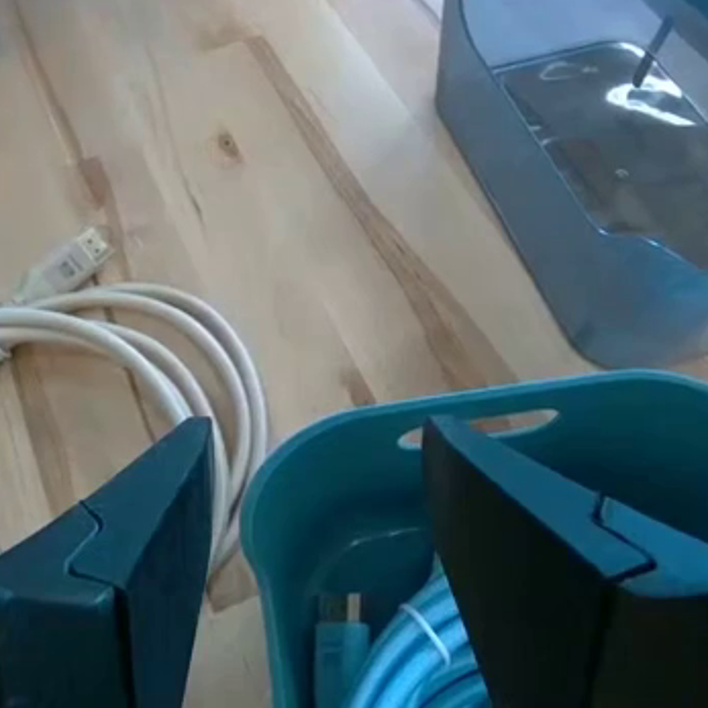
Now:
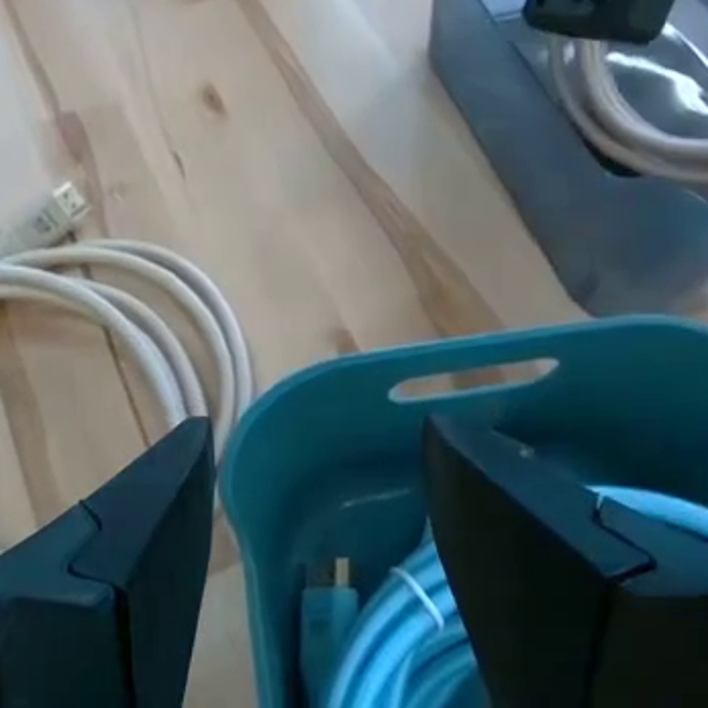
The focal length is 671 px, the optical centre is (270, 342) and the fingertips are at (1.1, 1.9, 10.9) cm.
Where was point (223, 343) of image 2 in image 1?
[240, 383]
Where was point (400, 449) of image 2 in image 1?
[408, 488]
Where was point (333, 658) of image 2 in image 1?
[346, 688]
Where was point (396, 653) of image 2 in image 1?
[406, 686]
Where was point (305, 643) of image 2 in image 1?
[318, 675]
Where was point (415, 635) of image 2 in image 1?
[423, 669]
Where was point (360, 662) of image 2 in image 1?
[372, 693]
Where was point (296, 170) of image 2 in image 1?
[308, 213]
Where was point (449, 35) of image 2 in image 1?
[453, 84]
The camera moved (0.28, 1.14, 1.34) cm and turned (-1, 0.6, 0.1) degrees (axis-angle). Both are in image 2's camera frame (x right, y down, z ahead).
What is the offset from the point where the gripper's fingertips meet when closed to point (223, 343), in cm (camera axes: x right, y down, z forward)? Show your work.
In image 1: (240, 383)
Lens distortion: small
Corrected for the turn = (240, 383) rotated by (1, -0.6, -0.1) degrees = (233, 371)
Shift in y = 371 - 343 = 28 px
Pixels from centre = 371 - 342 = 29 px
Depth = (focal length * move down - pixels from centre * move ahead) / shift = (671 * 1.14 - 29 * 1.34) / 28 = (764.94 - 38.86) / 28 = 726.08 / 28 = 25.9 cm
Right of the camera = (x - centre x) * depth / focal length = (223 - 270) * 25.9 / 671 = -1.8 cm
Down from the camera = (y - centre y) * depth / focal length = (343 - 342) * 25.9 / 671 = 0.0 cm
Offset = (right, down, depth) - fingertips = (-1.8, 0.0, 25.9) - (1.1, 1.9, 10.9) = (-2.9, -1.9, 15.0) cm
Between the fingers? no
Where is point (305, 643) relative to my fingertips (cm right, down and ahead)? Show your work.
In image 1: (318, 675)
Lens distortion: small
Corrected for the turn = (318, 675) rotated by (1, -0.6, -0.1) degrees = (311, 660)
Shift in y = 660 - 643 = 17 px
Pixels from centre = 660 - 342 = 318 px
Depth = (focal length * move down - pixels from centre * move ahead) / shift = (671 * 1.14 - 318 * 1.34) / 17 = (764.94 - 426.12) / 17 = 338.82 / 17 = 19.9 cm
Right of the camera = (x - centre x) * depth / focal length = (305 - 270) * 19.9 / 671 = 1.0 cm
Down from the camera = (y - centre y) * depth / focal length = (643 - 342) * 19.9 / 671 = 8.9 cm
Offset = (right, down, depth) - fingertips = (1.0, 8.9, 19.9) - (1.1, 1.9, 10.9) = (-0.1, 7.0, 9.0) cm
Between the fingers? no
